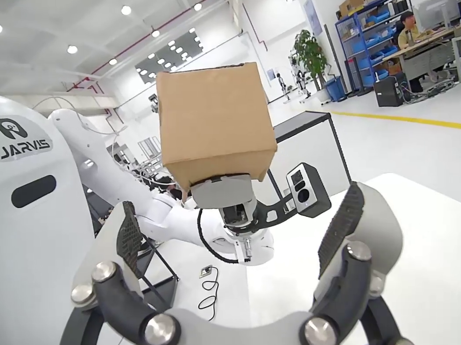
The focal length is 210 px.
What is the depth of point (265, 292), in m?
0.555
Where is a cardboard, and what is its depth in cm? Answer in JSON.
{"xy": [215, 121], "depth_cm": 15.0}
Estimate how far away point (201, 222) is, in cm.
40.2
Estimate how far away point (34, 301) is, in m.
0.243
